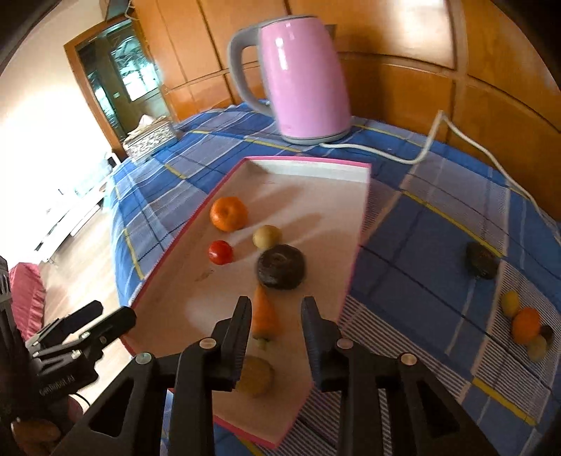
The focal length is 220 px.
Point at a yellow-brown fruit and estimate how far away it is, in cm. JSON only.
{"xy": [255, 376], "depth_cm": 12.6}
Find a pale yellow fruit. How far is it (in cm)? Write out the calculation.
Location: (266, 236)
Edge pixels: (253, 243), (280, 230)
Size in the image = sqrt((280 - 253)**2 + (243 - 230)**2) = 30 px
Actual size ~ 3.0 cm
Distance = focal length * actual size / size in the image = 220 * 3.0 / 30 = 22.0 cm
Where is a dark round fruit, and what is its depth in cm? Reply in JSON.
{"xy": [280, 266], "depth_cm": 18.0}
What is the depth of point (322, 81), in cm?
26.2
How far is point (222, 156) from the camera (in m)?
0.408
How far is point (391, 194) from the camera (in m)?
0.238
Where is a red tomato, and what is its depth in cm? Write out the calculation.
Location: (220, 252)
Edge pixels: (220, 240), (220, 265)
Size in the image = 265 - 240 = 25 px
Actual size ~ 2.5 cm
Distance = focal length * actual size / size in the image = 220 * 2.5 / 25 = 22.0 cm
